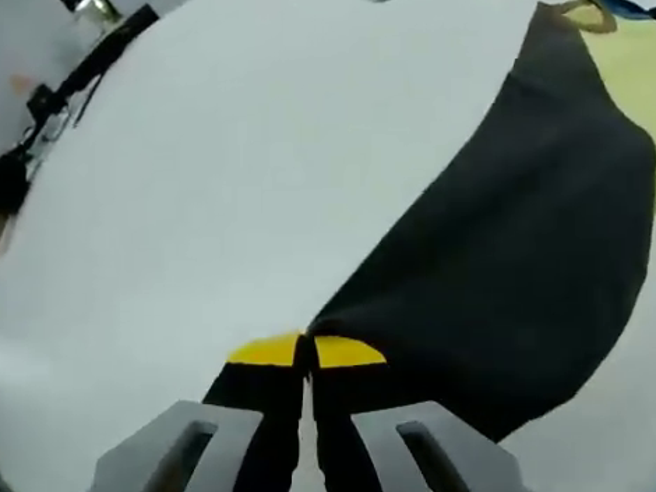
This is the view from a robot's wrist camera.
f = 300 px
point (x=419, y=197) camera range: 15.1 centimetres
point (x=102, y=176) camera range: 28.3 centimetres
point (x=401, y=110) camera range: 17.5 centimetres
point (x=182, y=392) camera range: 15.2 centimetres
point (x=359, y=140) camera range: 17.7 centimetres
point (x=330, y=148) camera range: 18.2 centimetres
